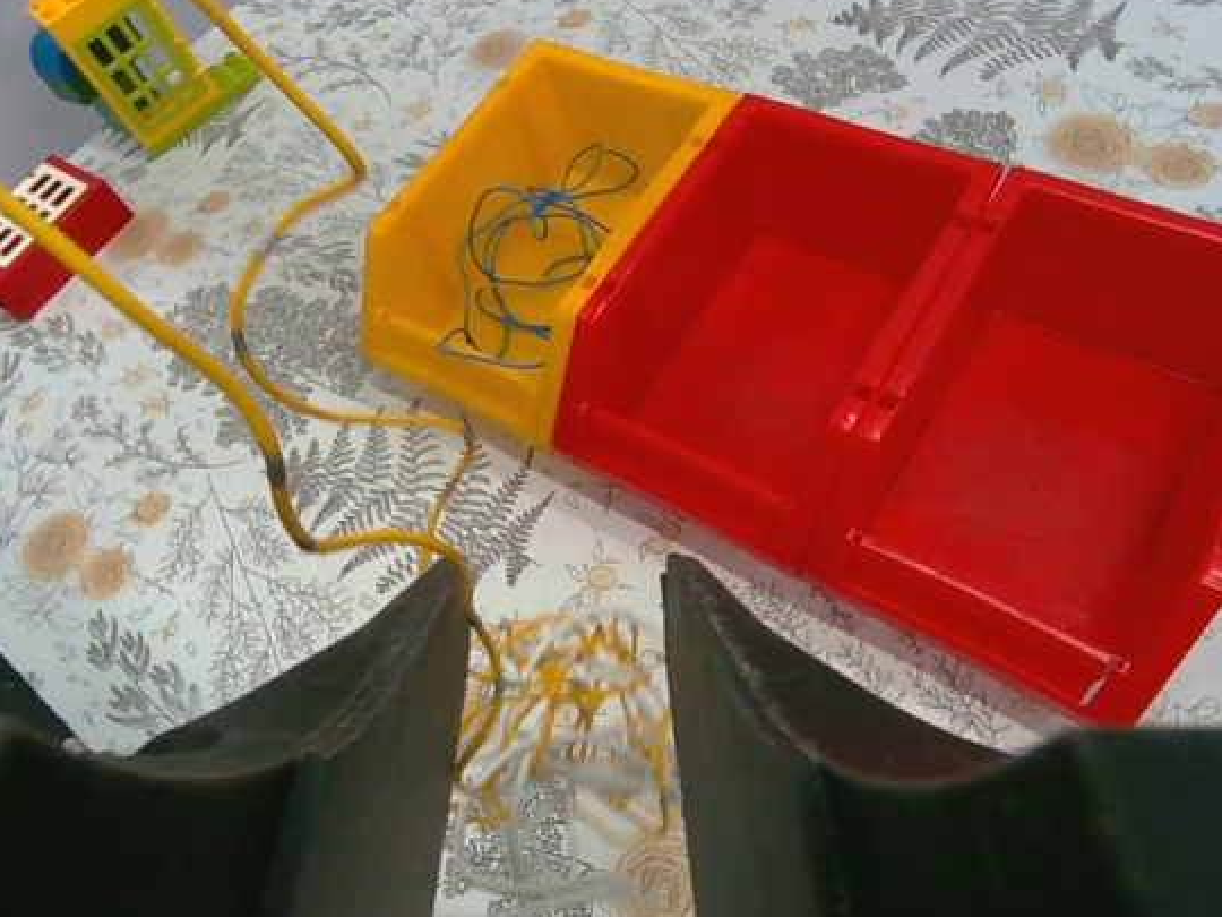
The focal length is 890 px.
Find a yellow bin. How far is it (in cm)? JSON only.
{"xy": [564, 103], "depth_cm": 46.4}
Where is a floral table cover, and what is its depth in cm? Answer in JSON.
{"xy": [71, 483], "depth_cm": 48.6}
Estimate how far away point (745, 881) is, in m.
0.077
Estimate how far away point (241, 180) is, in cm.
57.9
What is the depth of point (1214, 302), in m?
0.337
